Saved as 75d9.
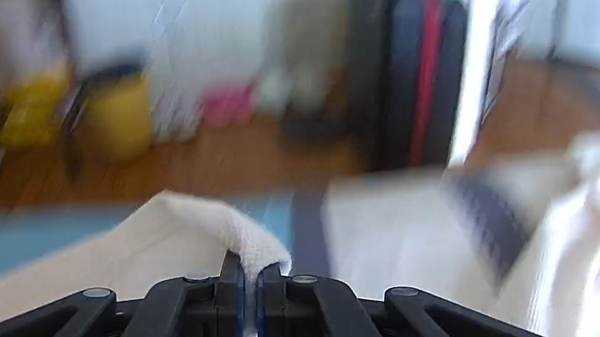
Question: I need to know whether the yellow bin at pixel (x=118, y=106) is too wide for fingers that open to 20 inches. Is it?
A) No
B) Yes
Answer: A)

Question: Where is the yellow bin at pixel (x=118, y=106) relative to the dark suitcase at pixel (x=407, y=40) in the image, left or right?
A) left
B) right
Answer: A)

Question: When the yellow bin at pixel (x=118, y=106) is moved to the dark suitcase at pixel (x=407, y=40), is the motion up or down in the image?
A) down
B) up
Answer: B)

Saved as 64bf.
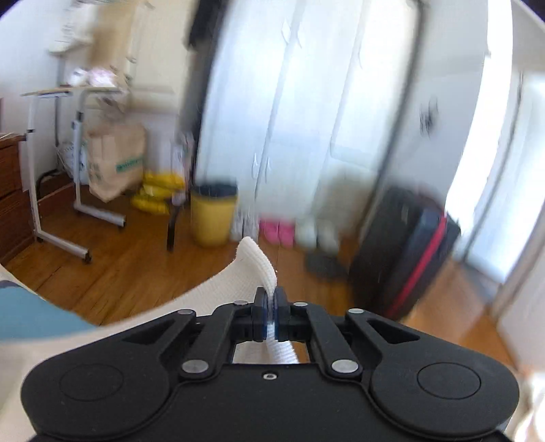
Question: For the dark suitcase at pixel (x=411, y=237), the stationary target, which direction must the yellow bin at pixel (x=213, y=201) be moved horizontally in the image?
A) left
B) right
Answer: B)

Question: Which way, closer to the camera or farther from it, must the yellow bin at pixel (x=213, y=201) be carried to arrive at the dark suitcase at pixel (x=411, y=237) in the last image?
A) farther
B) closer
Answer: B)

